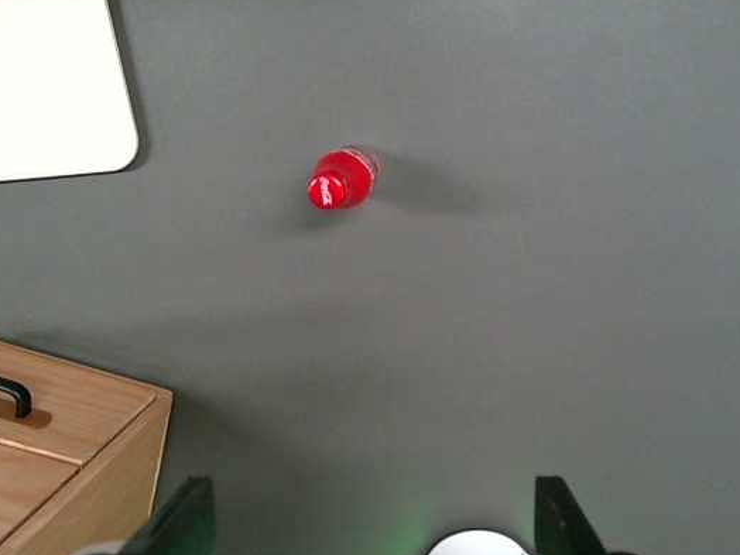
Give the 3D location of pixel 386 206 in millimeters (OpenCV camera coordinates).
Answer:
(19, -77, 603)

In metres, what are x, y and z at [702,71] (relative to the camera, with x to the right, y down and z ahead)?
(0.337, -0.210, 0.536)

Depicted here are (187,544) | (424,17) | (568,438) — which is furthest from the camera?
(568,438)

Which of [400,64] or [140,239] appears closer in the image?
[400,64]

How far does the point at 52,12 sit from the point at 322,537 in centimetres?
69.3

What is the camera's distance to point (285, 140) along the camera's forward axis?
1.944 feet

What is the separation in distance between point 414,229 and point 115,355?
1.310 ft

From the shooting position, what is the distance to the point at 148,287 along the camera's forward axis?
65.4cm

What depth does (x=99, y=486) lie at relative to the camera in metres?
0.538

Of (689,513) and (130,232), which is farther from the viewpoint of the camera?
(689,513)

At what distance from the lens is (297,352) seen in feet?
2.167

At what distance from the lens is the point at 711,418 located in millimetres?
640

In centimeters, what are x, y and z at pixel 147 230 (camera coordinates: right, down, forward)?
(-25.1, -5.2, 63.4)

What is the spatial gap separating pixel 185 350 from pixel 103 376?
0.333 feet

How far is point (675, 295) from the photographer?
0.602 meters

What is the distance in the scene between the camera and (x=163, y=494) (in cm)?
73.7

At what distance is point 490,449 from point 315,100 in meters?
0.465

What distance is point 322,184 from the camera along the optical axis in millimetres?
416

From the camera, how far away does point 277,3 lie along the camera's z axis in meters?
0.556

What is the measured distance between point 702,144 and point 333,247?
41.0 centimetres

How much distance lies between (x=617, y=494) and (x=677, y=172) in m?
0.415

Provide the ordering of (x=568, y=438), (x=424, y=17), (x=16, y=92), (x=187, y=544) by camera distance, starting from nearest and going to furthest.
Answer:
1. (x=187, y=544)
2. (x=424, y=17)
3. (x=16, y=92)
4. (x=568, y=438)
